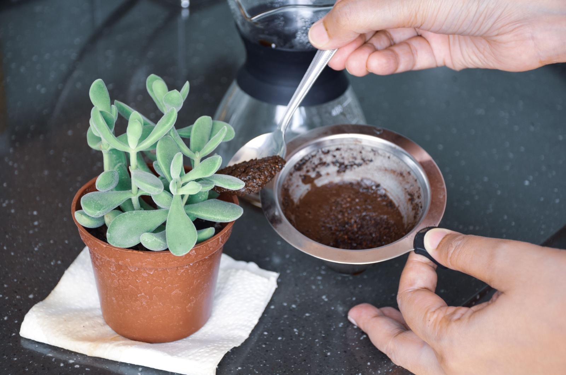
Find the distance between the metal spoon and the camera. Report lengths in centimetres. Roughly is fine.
approximately 55cm
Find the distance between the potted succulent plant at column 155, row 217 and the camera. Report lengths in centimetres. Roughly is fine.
approximately 43cm
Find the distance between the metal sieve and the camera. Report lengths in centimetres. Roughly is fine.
approximately 57cm
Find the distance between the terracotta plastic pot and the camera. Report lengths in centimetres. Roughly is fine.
approximately 45cm
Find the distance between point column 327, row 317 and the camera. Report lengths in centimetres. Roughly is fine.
approximately 53cm
